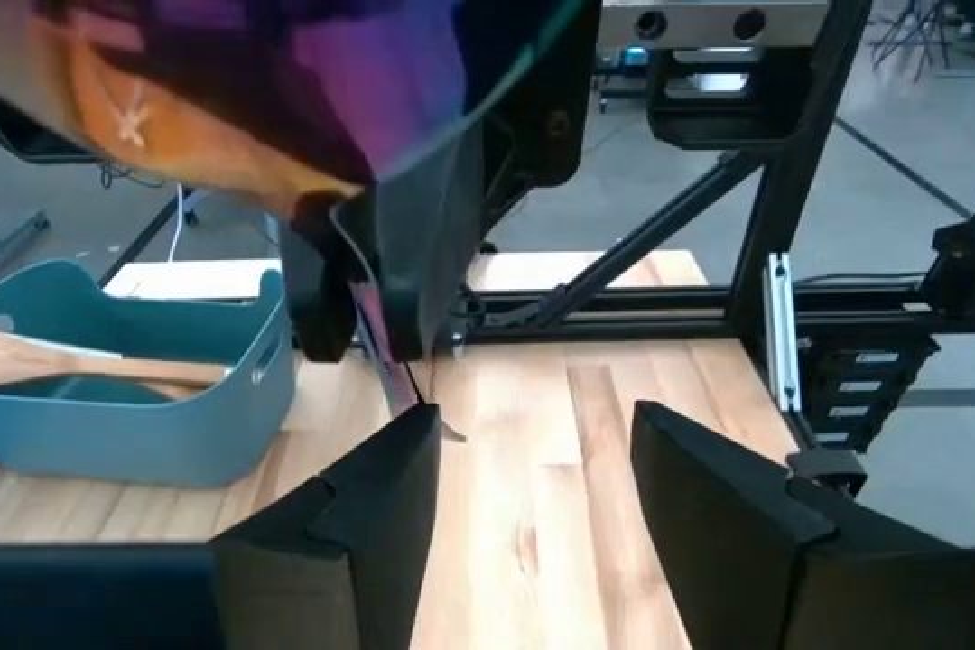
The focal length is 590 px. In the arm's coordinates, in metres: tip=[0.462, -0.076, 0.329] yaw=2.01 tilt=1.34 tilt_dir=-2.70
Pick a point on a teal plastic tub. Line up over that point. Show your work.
Teal plastic tub: at (92, 427)
Going straight down, the gripper lands: below the picture
Gap right in the picture ≈ -0.306 m
Gap up in the picture ≈ 0.241 m
Picture right, in the arm's axes = (cos(yaw), sin(yaw)) = (cos(2.01), sin(2.01)) = (-0.425, 0.905)
Picture up, in the arm's axes = (-sin(yaw), cos(yaw)) = (-0.905, -0.425)
Move = gap right × picture right + gap up × picture up = -0.306 × (-0.425, 0.905) + 0.241 × (-0.905, -0.425) = (-0.088, -0.379) m
Target = tip + move = (0.462, -0.076) + (-0.088, -0.379) = (0.374, -0.455) m
Length of the move = √((-0.088)² + (-0.379)²) = 0.389 m
Lined up before the move (within 0.02 m)? 0.389 ≥ 0.02, so no
